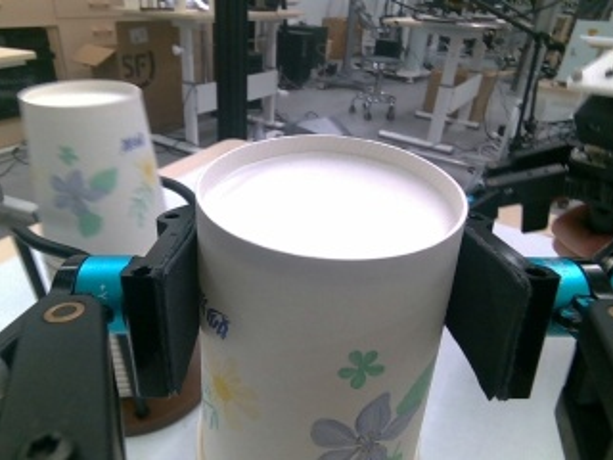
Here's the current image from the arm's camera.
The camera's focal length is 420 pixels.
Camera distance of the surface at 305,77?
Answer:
About 420.6 centimetres from the camera.
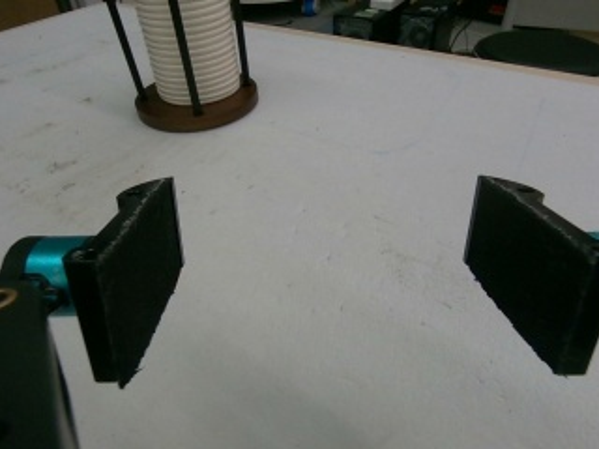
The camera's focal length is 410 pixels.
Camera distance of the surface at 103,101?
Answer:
About 37.7 centimetres from the camera.
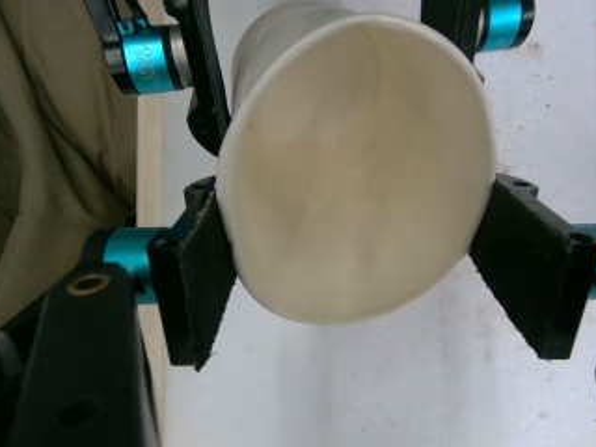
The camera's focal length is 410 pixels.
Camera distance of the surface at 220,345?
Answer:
About 20.4 centimetres from the camera.
